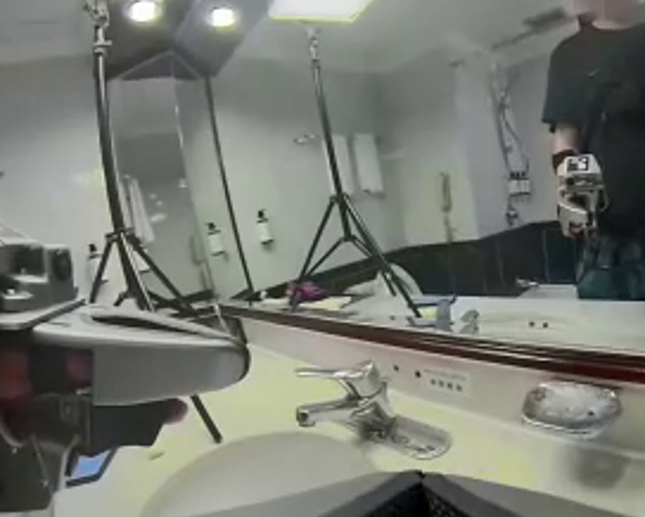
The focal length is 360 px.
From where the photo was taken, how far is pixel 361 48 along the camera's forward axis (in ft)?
7.104

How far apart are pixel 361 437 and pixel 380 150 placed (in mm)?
2052

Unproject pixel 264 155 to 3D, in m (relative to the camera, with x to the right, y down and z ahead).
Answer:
(-0.311, -0.532, 1.887)

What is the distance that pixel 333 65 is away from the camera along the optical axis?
7.005 feet

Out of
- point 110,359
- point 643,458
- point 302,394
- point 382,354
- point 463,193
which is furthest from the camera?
point 463,193

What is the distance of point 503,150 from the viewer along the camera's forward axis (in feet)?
7.274

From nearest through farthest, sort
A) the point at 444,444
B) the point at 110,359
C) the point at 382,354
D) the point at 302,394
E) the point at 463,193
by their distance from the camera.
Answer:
the point at 110,359 < the point at 444,444 < the point at 382,354 < the point at 302,394 < the point at 463,193

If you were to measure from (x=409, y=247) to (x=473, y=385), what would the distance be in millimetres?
1951

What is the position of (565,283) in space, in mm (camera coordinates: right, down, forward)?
(1815, 169, 2260)

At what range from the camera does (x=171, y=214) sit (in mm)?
1748

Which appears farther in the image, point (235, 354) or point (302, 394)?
point (302, 394)

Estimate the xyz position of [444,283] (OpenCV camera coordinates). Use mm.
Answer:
(800, 162, 2253)

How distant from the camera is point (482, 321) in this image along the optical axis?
934 mm

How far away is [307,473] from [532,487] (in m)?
0.317

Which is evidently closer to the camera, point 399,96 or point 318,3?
point 318,3

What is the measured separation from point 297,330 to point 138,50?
4.086ft

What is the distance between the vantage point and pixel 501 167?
85.94 inches

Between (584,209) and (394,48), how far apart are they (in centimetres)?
202.8

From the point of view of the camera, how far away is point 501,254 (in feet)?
7.072

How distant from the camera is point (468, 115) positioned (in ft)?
6.475

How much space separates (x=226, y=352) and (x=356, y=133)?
219.4 cm

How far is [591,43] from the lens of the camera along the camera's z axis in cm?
63.6
